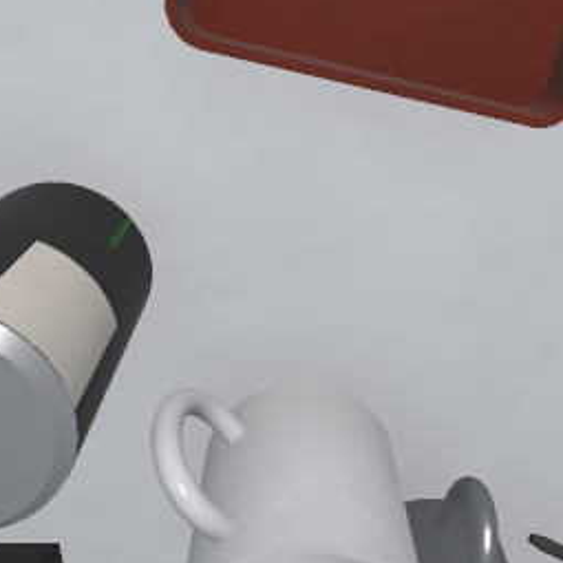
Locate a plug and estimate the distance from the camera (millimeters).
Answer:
(557, 550), 337 millimeters

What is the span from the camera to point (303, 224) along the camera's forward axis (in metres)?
0.29

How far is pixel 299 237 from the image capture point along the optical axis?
29.0cm

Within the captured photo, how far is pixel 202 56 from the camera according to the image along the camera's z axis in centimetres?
26.7

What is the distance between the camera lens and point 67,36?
0.27 m

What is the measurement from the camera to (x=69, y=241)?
0.23 m

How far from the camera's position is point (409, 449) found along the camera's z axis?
325 mm

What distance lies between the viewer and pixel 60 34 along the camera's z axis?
266 millimetres

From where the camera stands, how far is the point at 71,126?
27.7cm
